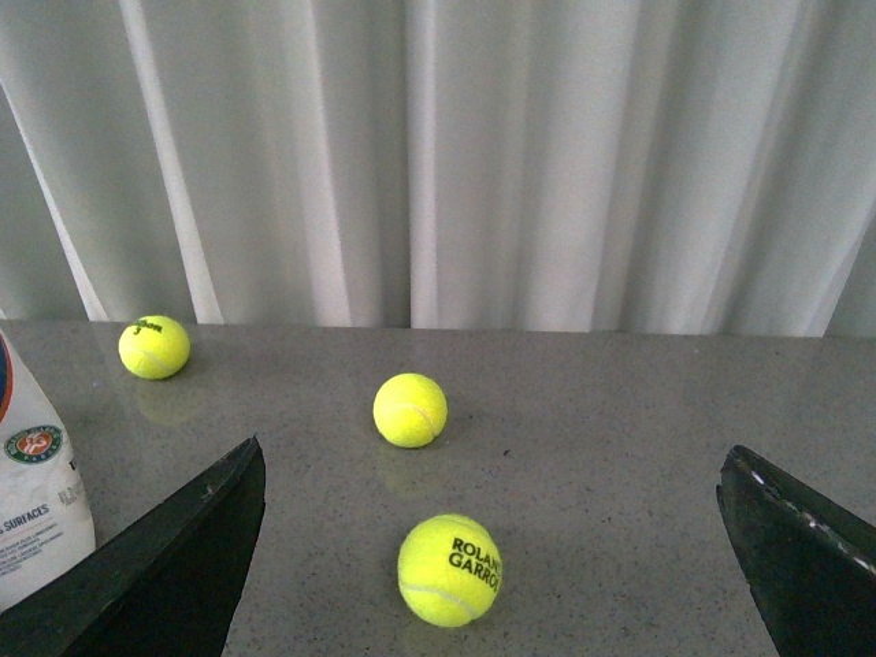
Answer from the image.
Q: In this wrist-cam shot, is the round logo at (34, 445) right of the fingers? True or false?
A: False.
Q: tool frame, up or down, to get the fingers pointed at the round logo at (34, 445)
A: Shift down.
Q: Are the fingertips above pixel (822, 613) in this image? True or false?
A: True.
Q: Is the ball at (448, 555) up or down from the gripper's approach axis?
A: Go down.
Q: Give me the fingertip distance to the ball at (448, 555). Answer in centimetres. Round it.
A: Estimated at 26 centimetres.
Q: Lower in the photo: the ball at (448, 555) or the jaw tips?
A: In the photo, the ball at (448, 555) appears lower than the jaw tips.
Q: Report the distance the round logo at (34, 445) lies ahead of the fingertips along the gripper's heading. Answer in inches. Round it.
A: Roughly 7 inches ahead of the tips.
